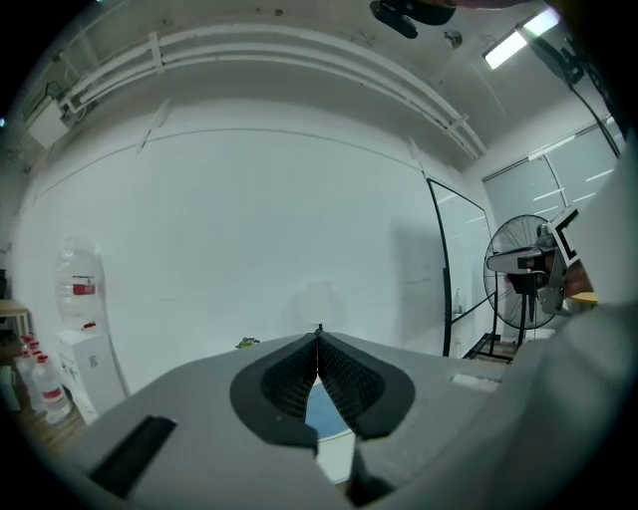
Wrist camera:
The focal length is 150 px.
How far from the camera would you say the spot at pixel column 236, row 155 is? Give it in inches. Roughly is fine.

approx. 31 inches

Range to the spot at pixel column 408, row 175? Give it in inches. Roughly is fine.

approx. 48 inches

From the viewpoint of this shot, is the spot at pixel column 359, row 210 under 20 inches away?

no

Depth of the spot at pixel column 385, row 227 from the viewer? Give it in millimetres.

approx. 1003 millimetres

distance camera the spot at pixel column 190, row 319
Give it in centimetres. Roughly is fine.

approx. 57 centimetres

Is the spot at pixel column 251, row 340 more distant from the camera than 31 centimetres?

yes

